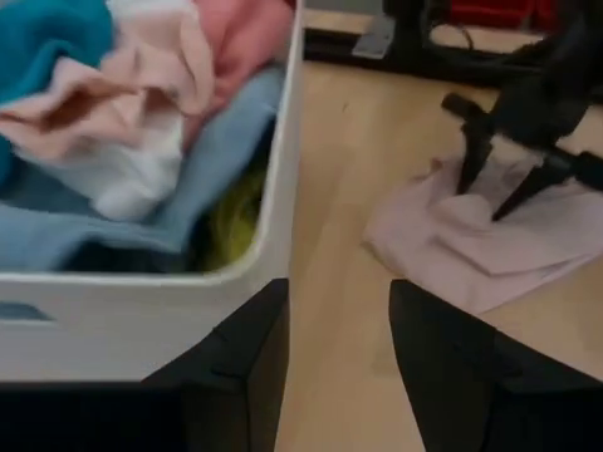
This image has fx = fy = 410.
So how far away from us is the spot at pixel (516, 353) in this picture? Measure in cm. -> Roughly 6.6 centimetres from the viewpoint.
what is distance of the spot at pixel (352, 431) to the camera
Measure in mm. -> The spot at pixel (352, 431) sits about 316 millimetres away.
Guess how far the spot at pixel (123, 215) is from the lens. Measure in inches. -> Somewhere near 8.3 inches.
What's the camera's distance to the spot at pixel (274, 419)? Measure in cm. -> Its depth is about 8.4 centimetres.
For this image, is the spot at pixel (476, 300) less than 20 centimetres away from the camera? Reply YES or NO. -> NO
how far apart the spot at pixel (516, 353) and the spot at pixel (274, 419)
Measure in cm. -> Close to 4.9 centimetres.
